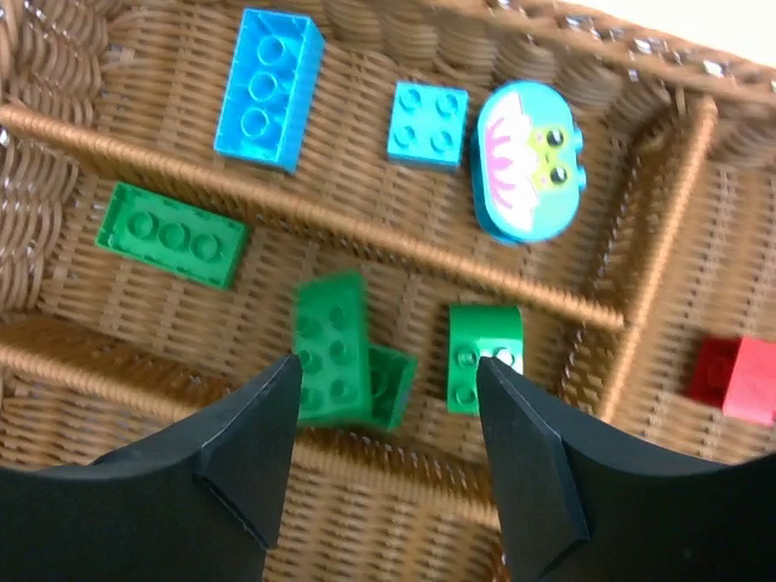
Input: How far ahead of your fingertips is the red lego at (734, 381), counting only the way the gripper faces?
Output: 0.016 m.
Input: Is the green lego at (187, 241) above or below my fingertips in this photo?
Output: Above.
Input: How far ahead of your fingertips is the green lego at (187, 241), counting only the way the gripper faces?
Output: 0.084 m.
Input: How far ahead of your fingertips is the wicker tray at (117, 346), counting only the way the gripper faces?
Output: 0.046 m.
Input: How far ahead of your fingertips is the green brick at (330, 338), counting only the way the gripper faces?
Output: 0.032 m.
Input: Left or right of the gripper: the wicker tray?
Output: Left.
